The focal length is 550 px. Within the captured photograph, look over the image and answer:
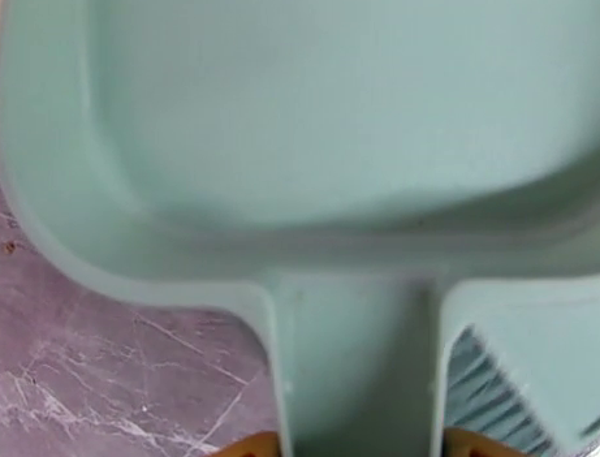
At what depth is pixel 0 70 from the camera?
8.1cm

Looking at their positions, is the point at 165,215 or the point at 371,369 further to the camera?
the point at 165,215

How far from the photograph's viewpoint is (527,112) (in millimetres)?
92

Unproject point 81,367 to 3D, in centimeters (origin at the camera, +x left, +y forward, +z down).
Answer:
(14.5, 32.8, 9.2)

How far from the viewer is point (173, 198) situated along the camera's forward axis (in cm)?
10.2

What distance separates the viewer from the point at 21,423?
317 mm

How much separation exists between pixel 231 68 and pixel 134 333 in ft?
0.890

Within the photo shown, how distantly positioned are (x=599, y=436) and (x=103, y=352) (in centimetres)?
33.2

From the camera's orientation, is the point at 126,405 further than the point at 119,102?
Yes

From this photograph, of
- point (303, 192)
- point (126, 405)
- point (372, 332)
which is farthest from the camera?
point (126, 405)

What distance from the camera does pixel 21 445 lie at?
1.027 feet

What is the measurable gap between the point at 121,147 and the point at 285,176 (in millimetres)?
34

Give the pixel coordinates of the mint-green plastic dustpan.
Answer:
(381,35)

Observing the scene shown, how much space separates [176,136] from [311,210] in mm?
29

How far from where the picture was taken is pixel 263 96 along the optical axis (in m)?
0.098

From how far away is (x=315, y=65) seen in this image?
9.7 cm

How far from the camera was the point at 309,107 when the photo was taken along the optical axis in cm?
9.7

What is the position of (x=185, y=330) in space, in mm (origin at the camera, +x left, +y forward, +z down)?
(73, 334, 64)
